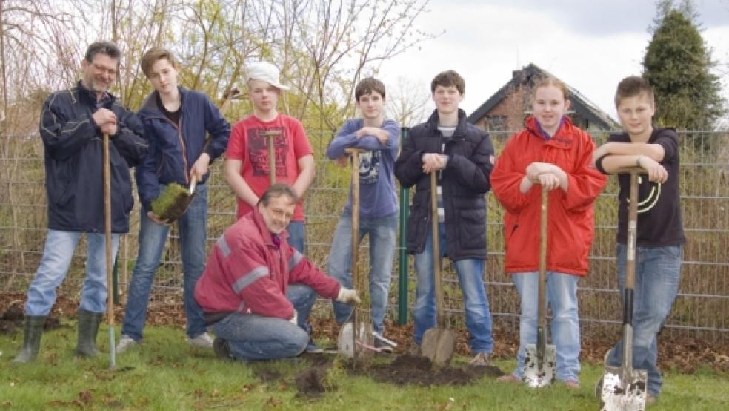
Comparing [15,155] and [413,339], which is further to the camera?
[15,155]

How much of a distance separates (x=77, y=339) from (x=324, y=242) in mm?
2425

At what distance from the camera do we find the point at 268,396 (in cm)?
482

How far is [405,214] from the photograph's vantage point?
23.7ft

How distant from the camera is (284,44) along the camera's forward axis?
31.6 ft

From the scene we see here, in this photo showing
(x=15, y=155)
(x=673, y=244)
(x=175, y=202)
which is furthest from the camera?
(x=15, y=155)

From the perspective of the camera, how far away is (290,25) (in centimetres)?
935

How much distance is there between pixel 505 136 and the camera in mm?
7625

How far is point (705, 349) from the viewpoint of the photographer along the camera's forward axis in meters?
6.95

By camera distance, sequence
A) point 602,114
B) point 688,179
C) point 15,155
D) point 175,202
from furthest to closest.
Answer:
point 602,114, point 15,155, point 688,179, point 175,202

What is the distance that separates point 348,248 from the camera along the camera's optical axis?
6.23 meters

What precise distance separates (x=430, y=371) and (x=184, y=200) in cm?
205

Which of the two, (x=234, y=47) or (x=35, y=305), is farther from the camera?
(x=234, y=47)

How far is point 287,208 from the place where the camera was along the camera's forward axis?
5.43 m

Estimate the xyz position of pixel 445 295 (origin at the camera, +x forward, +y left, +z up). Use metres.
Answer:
(7.50, -0.73, -0.81)

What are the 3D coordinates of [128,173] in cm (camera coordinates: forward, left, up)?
(581, 165, 22)

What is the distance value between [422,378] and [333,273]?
1.32 meters

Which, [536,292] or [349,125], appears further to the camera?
[349,125]

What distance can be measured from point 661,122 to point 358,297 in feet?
15.9

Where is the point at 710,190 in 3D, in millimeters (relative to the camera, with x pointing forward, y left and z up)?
(6797, -2823, 124)

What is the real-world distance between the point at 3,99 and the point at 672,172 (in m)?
7.40

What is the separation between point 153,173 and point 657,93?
1850 cm

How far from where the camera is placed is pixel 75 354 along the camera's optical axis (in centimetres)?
577
